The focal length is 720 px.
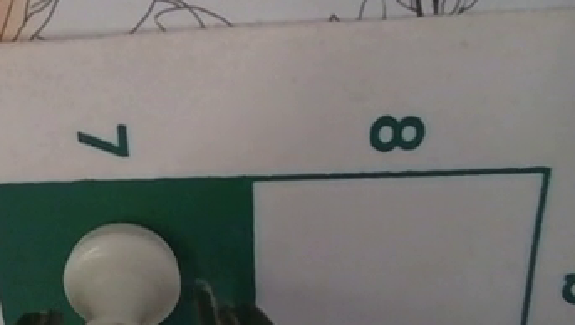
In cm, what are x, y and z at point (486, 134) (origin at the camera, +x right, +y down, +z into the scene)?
(2.4, -0.4, 9.7)

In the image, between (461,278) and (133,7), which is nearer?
(133,7)

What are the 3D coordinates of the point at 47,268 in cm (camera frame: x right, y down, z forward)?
(-3.4, 1.5, 9.9)

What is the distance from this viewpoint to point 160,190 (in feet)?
0.31

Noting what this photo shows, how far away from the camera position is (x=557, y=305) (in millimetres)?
110

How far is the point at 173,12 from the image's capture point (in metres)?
0.09

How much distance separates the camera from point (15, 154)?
90mm

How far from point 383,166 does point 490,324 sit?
3.0cm

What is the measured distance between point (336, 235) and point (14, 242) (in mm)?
44

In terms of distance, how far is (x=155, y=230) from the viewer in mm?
98

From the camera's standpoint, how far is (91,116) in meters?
0.09

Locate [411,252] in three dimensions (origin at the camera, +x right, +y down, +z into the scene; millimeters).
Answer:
(16, 12, 104)

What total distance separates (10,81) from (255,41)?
31 millimetres

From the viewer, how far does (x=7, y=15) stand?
8.3 centimetres

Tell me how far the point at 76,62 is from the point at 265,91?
0.02 m

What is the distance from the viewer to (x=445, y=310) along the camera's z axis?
0.11 metres

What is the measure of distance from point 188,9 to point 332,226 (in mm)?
35

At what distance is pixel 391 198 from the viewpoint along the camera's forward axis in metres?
0.10
